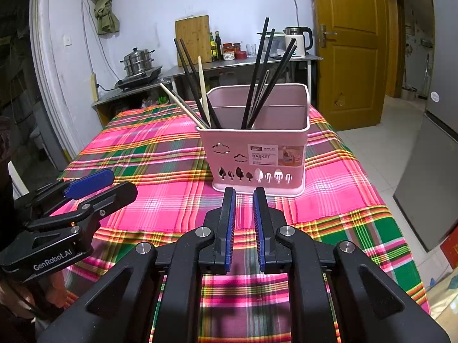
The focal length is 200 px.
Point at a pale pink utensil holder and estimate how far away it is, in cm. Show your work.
Location: (265, 156)
Edges: (201, 138), (306, 140)
Apparent size = sqrt((306 - 201)^2 + (140 - 138)^2) = 105 px
Real size: about 13.6 cm
Depth = focal length * real size / apparent size = 200 * 13.6 / 105 = 25.9 cm
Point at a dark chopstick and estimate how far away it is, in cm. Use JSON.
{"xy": [192, 86], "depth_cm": 25.6}
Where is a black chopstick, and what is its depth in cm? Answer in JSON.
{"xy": [252, 87], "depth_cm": 23.5}
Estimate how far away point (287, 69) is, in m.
1.589
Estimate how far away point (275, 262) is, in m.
0.063
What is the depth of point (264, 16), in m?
1.441
